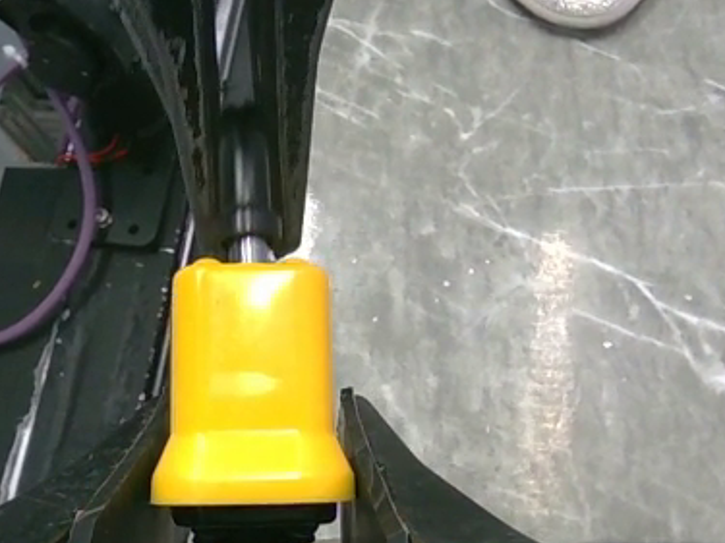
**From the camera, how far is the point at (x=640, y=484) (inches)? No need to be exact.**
about 15 in

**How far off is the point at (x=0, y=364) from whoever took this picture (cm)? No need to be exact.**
about 43 cm

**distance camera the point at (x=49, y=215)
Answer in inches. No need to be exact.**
about 18 in

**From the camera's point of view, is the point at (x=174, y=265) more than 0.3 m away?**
yep

